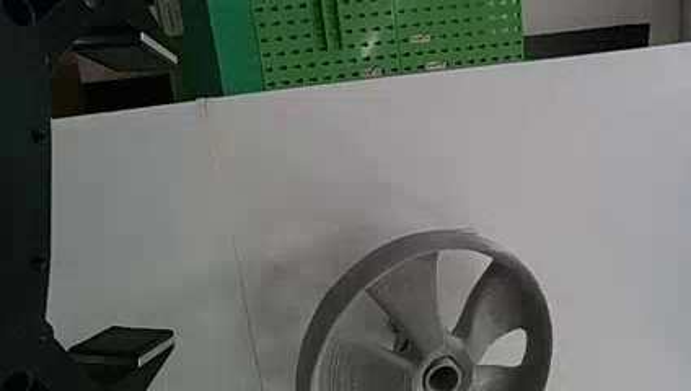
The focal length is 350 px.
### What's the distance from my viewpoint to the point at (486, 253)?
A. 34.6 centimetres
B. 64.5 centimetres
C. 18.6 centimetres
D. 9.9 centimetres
A. 34.6 centimetres

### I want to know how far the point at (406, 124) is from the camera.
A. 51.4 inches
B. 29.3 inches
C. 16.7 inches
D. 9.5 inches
C. 16.7 inches

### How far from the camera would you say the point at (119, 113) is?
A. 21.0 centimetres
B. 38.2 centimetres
B. 38.2 centimetres

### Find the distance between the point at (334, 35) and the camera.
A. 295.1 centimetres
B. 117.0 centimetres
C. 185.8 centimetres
B. 117.0 centimetres

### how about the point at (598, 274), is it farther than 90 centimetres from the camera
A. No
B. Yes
A. No

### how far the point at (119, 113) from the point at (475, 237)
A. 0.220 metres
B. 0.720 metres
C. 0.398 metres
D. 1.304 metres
C. 0.398 metres

